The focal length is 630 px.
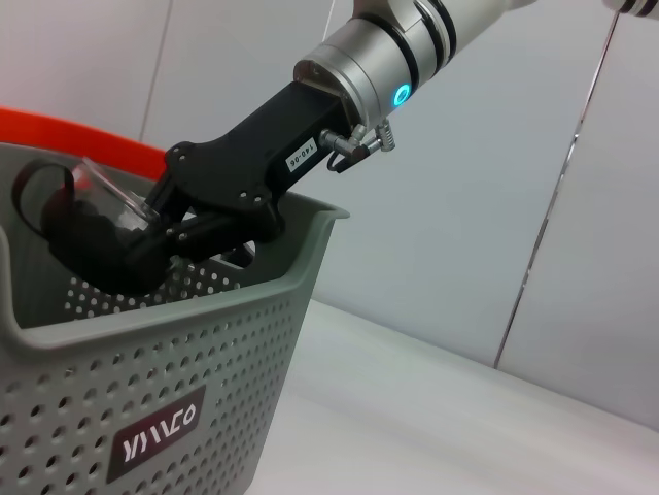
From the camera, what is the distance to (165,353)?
0.234 m

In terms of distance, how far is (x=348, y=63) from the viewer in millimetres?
391

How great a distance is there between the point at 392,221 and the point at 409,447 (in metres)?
0.432

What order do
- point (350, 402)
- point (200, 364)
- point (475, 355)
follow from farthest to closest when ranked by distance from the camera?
point (475, 355)
point (350, 402)
point (200, 364)

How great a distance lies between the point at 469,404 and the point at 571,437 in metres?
0.112

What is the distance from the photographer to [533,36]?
0.829 metres

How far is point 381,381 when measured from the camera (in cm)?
67.8

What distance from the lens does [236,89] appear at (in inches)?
31.87

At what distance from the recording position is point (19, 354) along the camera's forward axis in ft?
0.551

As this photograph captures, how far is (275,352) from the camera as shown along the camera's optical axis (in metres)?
0.349

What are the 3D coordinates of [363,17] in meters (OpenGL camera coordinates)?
(0.027, 0.152, -0.408)

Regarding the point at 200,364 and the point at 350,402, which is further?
the point at 350,402

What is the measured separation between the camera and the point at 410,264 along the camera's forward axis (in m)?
0.906

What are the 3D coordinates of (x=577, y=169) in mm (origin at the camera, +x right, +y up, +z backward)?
(328, 106, -816)

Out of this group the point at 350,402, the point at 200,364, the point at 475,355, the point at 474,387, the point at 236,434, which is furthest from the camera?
the point at 475,355

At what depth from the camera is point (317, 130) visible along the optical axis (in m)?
0.386

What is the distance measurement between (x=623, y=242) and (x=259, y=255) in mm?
561

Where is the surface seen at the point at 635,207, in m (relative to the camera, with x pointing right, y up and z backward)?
(0.392, 0.055, -0.792)

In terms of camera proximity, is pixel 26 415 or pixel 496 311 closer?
pixel 26 415

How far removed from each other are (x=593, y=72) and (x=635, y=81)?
0.167 feet

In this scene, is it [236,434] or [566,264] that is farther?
[566,264]

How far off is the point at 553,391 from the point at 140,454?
71.1 centimetres
